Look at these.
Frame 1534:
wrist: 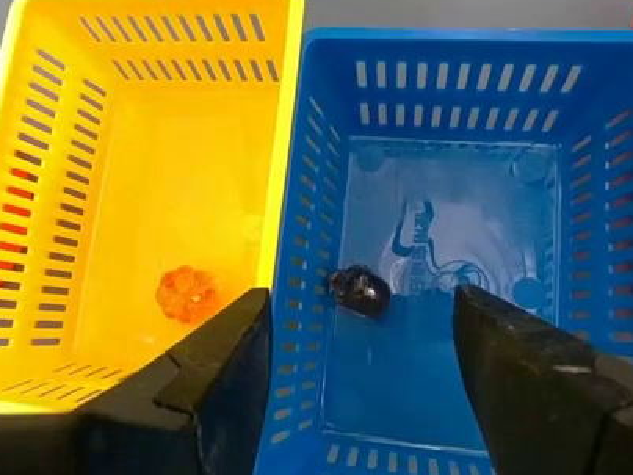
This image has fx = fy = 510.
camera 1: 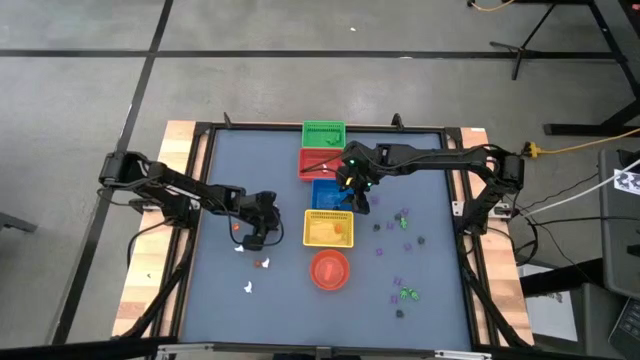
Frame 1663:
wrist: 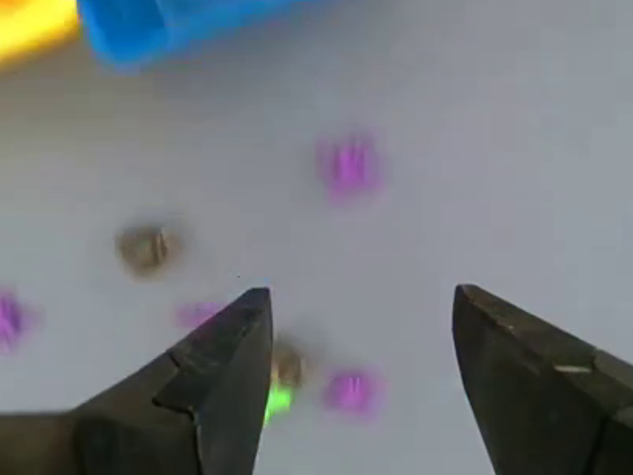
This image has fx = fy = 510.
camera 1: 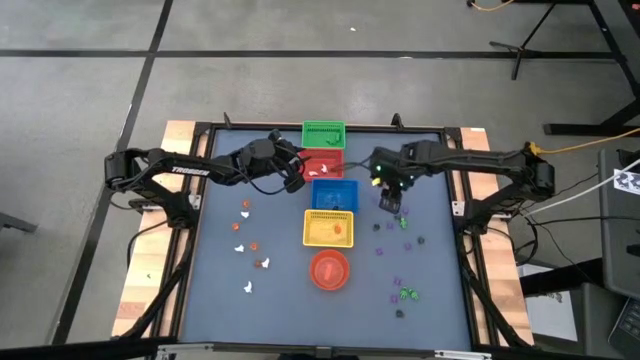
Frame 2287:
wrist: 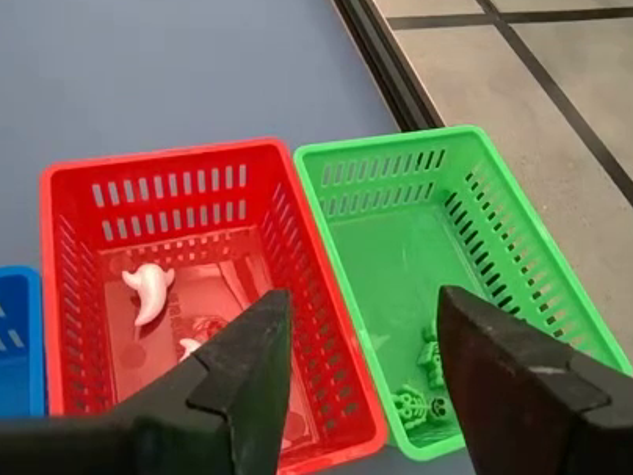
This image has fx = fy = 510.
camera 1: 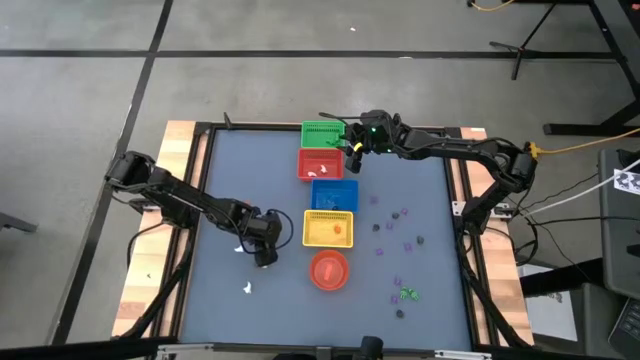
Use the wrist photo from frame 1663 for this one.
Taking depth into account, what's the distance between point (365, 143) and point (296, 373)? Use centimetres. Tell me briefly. Close to 10.8 cm.
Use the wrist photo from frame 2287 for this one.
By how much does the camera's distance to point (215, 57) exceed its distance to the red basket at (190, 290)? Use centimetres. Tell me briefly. It's 10.6 cm deeper.
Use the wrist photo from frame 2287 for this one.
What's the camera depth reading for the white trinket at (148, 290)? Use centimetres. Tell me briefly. The white trinket at (148, 290) sits about 24.8 cm away.
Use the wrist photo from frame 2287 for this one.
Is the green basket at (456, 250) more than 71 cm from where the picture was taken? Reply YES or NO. NO
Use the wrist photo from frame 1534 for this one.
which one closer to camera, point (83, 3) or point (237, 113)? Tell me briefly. Point (83, 3) is closer to the camera.
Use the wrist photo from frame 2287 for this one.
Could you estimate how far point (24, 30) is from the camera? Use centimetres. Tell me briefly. The depth is 35.4 cm.
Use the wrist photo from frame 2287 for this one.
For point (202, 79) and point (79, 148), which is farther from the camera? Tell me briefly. Point (202, 79) is the more distant one.
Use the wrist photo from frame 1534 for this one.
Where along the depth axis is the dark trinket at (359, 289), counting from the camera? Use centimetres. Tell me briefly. The camera is 19.1 cm from the dark trinket at (359, 289).
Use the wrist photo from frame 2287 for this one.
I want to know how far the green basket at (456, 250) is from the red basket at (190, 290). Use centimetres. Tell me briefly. 15.5 cm or so.
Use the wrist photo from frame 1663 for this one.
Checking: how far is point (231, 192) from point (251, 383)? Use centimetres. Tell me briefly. I get 15.2 cm.
